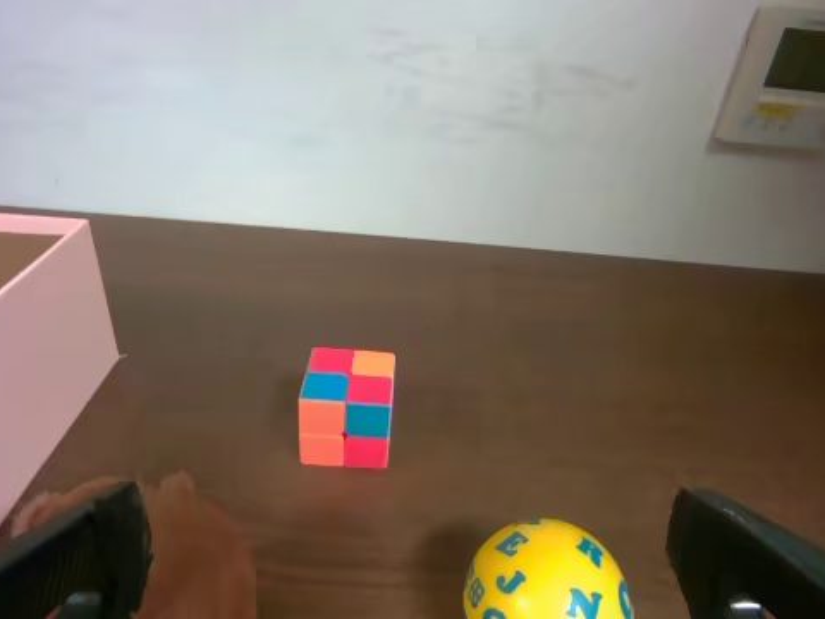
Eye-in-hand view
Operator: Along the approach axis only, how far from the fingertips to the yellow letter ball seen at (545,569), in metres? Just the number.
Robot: 0.076
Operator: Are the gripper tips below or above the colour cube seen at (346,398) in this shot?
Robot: below
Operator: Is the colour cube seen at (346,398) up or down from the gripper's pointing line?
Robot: down
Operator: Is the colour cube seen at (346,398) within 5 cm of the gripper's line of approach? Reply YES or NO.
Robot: NO
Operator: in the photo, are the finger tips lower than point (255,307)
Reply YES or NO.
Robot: YES
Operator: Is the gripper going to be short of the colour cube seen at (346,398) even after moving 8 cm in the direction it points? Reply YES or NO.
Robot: YES
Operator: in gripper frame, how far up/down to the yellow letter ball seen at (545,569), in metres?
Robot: 0.104 down
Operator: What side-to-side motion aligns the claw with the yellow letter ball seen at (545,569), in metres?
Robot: 0.048 right
